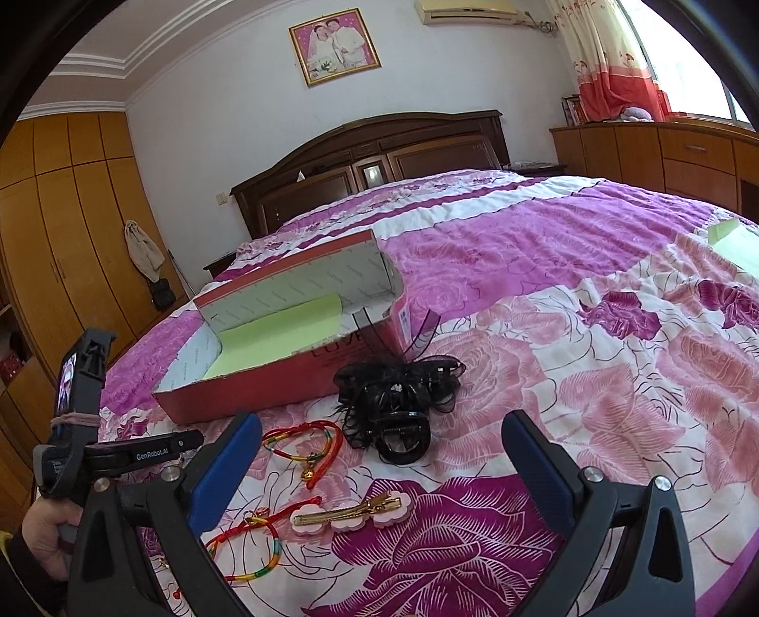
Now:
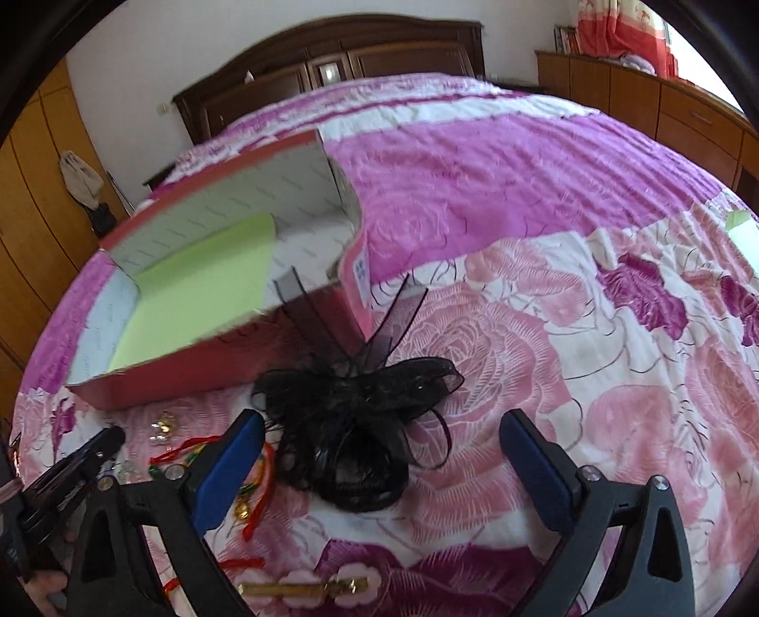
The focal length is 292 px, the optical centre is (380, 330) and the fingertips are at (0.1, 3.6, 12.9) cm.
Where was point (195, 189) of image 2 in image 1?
[280, 268]
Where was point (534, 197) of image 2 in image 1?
[531, 266]
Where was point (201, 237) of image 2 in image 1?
[282, 307]
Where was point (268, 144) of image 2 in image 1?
[327, 242]
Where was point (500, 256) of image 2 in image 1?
[500, 308]
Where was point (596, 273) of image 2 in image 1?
[578, 310]
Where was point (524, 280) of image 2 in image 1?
[517, 321]
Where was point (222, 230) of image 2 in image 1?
[300, 304]
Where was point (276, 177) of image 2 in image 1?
[343, 266]
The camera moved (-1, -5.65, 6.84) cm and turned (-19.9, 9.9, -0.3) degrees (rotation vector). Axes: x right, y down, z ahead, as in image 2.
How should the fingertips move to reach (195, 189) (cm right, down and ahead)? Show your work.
Match in image 1: (280, 268)
Lens distortion: too large to triangulate
Depth ~ 19.5 cm
Right of the camera ~ -16.2 cm
Down from the camera ~ -12.3 cm
From the fingertips = (right, down, depth) - fingertips = (-16.2, -12.3, 19.5) - (0.1, 3.6, 12.9) = (-16.3, -15.9, 6.6) cm
Between the fingers? no
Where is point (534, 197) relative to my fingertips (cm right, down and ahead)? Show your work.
Match in image 1: (531, 266)
Lens distortion: too large to triangulate
Depth ~ 19.9 cm
Right of the camera ~ 12.7 cm
Down from the camera ~ -11.0 cm
From the fingertips = (right, down, depth) - fingertips = (12.7, -11.0, 19.9) - (0.1, 3.6, 12.9) = (12.6, -14.6, 7.0) cm
Between the fingers? no
